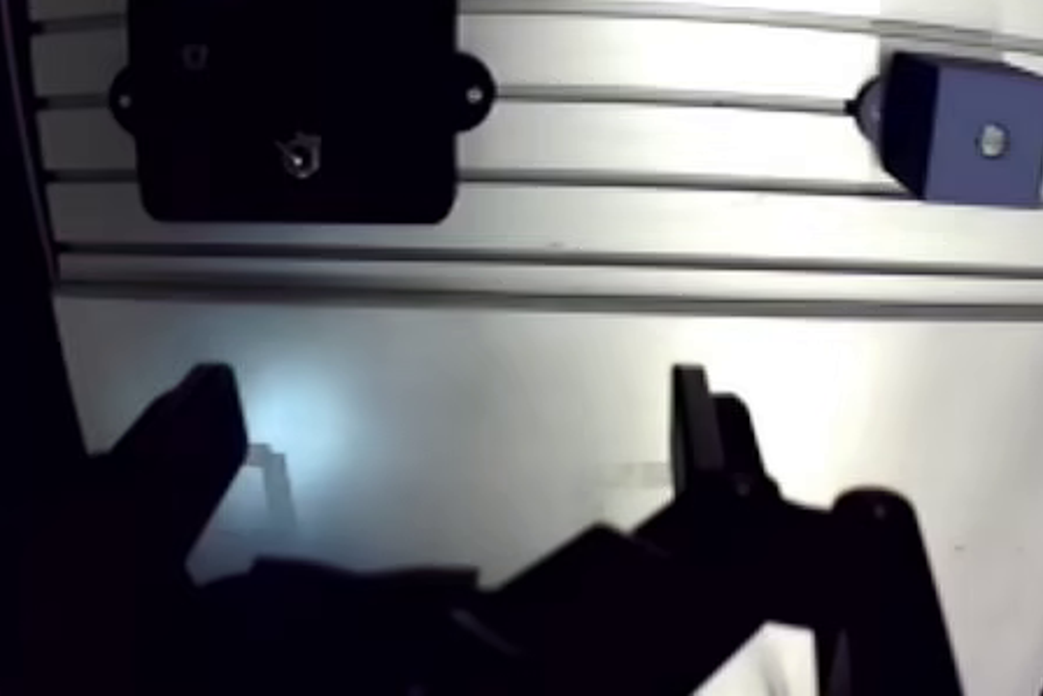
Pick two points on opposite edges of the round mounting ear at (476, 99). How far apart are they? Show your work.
Physical span ~ 3.9 cm
Edges: (474, 56), (478, 123)
Span in pixels = sqrt((478 - 474)**2 + (123 - 56)**2) = 67 px
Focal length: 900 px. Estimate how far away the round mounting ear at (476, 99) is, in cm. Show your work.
Distance from the camera = focal length * physical span / span in pixels = 900 * 3.9 / 67 = 52.4 cm
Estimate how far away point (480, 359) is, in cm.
54.7
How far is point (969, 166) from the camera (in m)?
0.451
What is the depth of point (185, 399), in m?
0.145
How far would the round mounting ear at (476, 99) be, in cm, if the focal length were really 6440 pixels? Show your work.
Distance from the camera = focal length * physical span / span in pixels = 6440 * 3.9 / 67 = 374.9 cm
